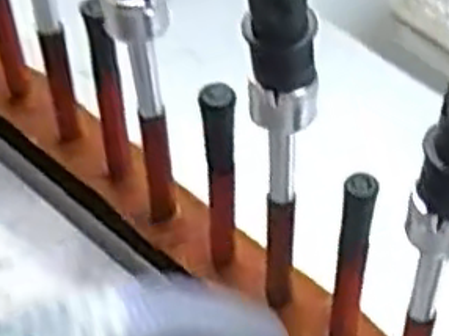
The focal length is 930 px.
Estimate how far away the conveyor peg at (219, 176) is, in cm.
54.3
